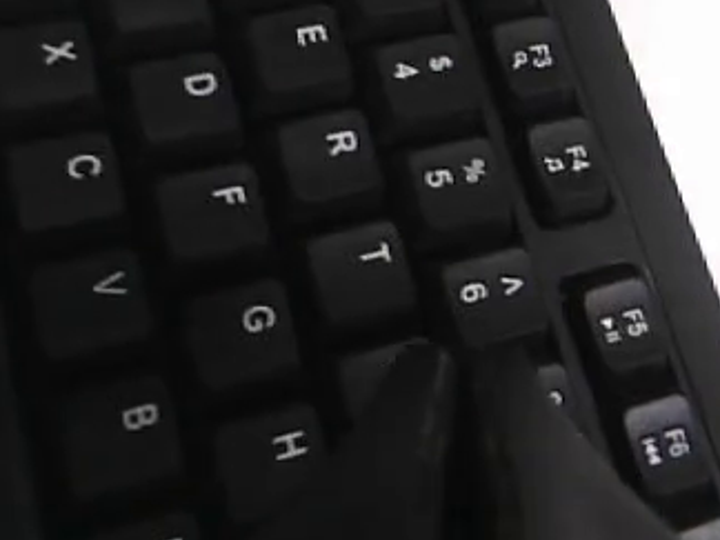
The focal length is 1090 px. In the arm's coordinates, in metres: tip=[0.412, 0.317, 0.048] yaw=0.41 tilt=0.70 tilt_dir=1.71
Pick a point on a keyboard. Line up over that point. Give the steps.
Keyboard: pixel (185, 74)
Going straight down, the gripper lands at: (389, 492)
Gap right in the image ≈ -0.033 m
Gap up in the image ≈ 0.061 m
Image right, in the arm's axes = (cos(yaw), sin(yaw)) = (cos(0.41), sin(0.41)) = (0.917, 0.399)
Image up, in the arm's axes = (-sin(yaw), cos(yaw)) = (-0.399, 0.917)
Move = gap right × image right + gap up × image up = -0.033 × (0.917, 0.399) + 0.061 × (-0.399, 0.917) = (-0.055, 0.043) m
Target = tip + move = (0.412, 0.317) + (-0.055, 0.043) = (0.357, 0.360) m
Length of the move = √((-0.055)² + 0.043²) = 0.070 m
Already lined up (within 0.02 m)? 0.070 ≥ 0.02, so no
